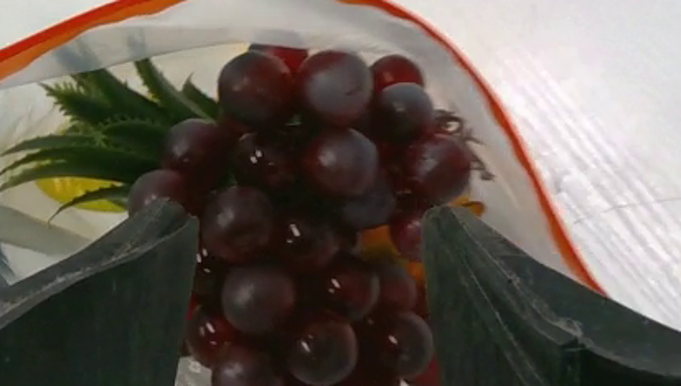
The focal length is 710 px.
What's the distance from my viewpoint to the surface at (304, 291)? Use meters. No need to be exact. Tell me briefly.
Depth: 0.20 metres.

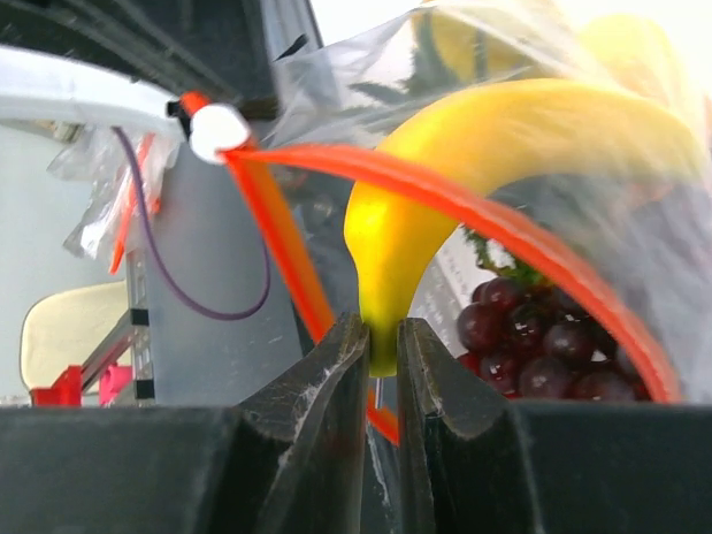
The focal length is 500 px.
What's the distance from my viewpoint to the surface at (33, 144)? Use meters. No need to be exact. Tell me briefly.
Depth: 2.59 metres.

